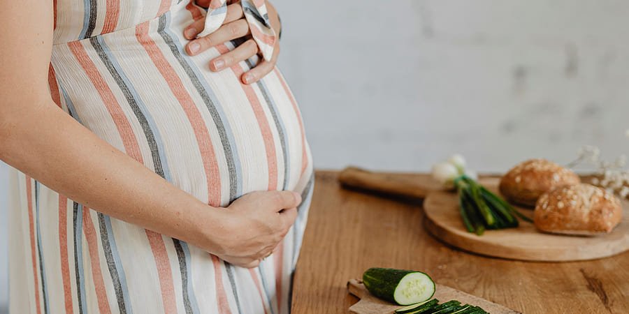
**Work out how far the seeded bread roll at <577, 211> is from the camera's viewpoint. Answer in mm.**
I'd estimate 1176 mm.

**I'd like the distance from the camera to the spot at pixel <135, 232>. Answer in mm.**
949 mm or so.

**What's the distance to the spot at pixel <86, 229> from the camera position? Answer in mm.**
Roughly 958 mm from the viewpoint.

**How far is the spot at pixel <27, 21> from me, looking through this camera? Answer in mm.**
The camera is 812 mm from the spot at pixel <27, 21>.

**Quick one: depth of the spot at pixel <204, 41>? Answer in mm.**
It's 973 mm away.

